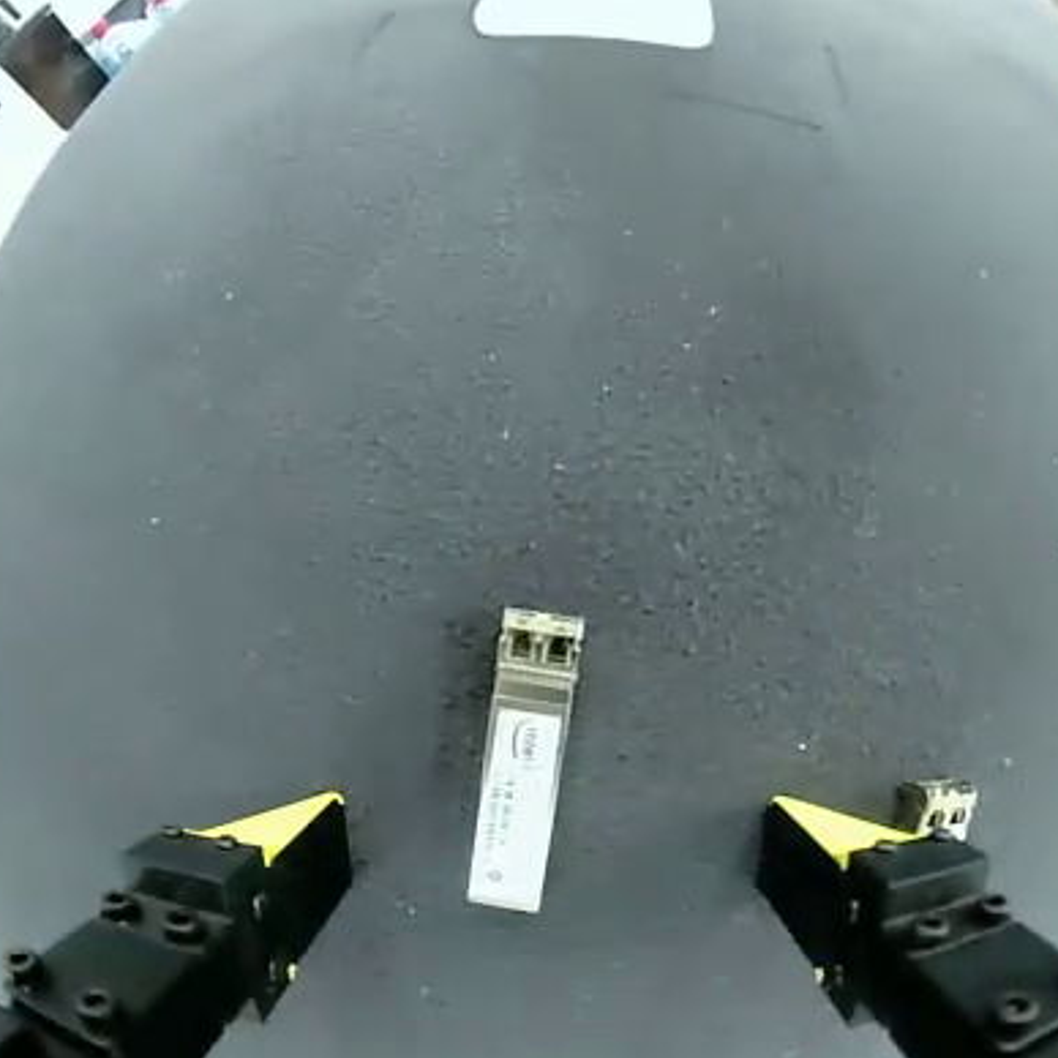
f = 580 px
Give your best guess for how wide the small silver rectangular optical module is.
Approx. 0.014 metres.

